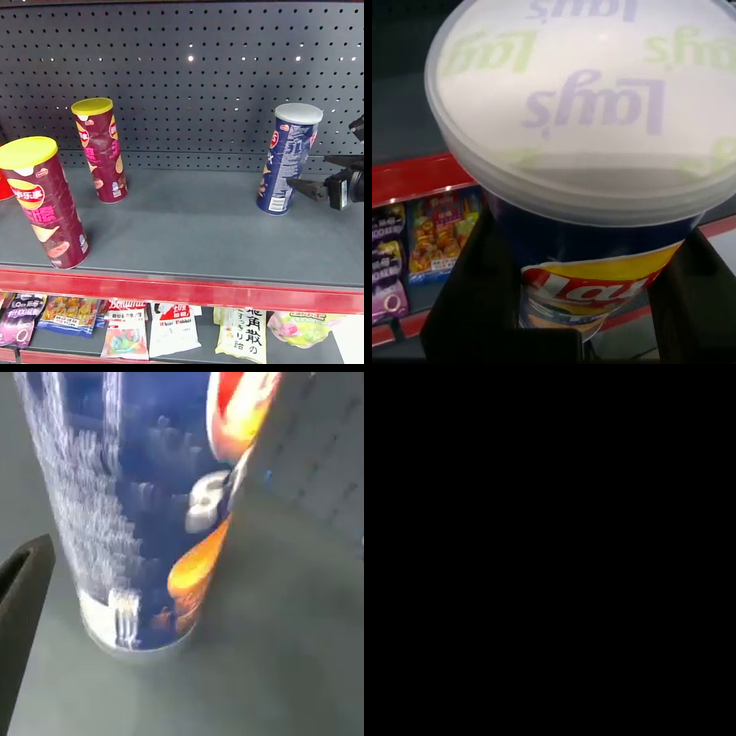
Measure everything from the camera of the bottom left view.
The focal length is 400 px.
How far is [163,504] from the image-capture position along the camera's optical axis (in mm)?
108

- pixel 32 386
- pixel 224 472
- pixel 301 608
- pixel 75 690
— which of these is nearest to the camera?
pixel 32 386

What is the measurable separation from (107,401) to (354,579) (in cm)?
22.5

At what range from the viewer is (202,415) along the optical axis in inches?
3.34

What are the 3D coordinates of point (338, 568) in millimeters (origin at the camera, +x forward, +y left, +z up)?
(263, -102, -10)

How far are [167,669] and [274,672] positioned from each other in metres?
0.059

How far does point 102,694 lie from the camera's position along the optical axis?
0.203 meters

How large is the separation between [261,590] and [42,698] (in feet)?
0.446

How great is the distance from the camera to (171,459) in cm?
9.4

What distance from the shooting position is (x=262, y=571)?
254 millimetres

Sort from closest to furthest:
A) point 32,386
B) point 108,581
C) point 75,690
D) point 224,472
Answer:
point 32,386 → point 224,472 → point 108,581 → point 75,690

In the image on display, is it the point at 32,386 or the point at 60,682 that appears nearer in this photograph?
the point at 32,386

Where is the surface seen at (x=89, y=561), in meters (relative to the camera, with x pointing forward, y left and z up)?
(0.140, 0.032, -0.003)

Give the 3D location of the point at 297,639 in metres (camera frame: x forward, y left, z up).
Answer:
(0.234, -0.067, -0.050)

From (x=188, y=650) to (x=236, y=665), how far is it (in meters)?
0.027

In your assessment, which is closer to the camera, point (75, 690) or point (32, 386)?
point (32, 386)

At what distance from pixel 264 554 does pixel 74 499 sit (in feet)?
0.559

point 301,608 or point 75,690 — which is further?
point 301,608

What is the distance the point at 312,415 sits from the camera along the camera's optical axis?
22.7cm

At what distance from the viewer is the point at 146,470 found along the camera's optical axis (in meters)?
0.096

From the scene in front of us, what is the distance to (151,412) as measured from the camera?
8.2cm

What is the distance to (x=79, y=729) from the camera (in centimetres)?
19.2

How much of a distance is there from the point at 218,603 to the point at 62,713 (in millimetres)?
103
